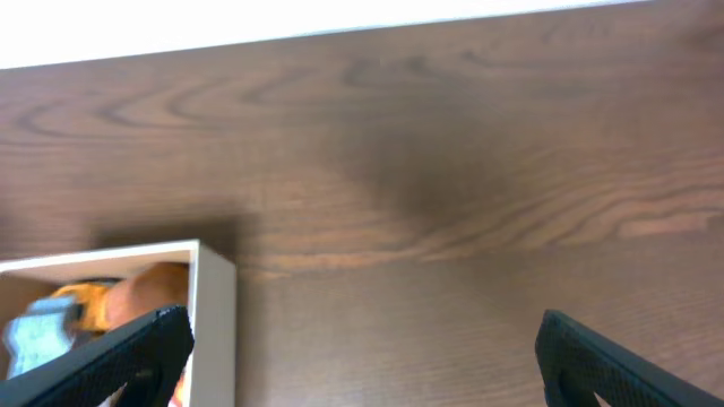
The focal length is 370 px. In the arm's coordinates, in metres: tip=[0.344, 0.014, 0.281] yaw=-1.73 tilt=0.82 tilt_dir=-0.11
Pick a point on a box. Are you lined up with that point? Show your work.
Box: at (31, 276)
Spot straight below the gripper: (376, 349)
Error right in the image ≈ -0.319 m
Error up in the image ≈ 0.059 m
Image right, in the arm's axes = (cos(yaw), sin(yaw)) = (cos(-1.73), sin(-1.73)) = (-0.159, -0.987)
Image up, in the arm's axes = (-sin(yaw), cos(yaw)) = (0.987, -0.159)
Move = error right × image right + error up × image up = -0.319 × (-0.159, -0.987) + 0.059 × (0.987, -0.159) = (0.109, 0.305) m
Goal = tip + move = (0.344, 0.014) + (0.109, 0.305) = (0.453, 0.319) m
Length of the move = √(0.109² + 0.305²) = 0.324 m
Lined up (within 0.02 m)? 0.324 ≥ 0.02, so no
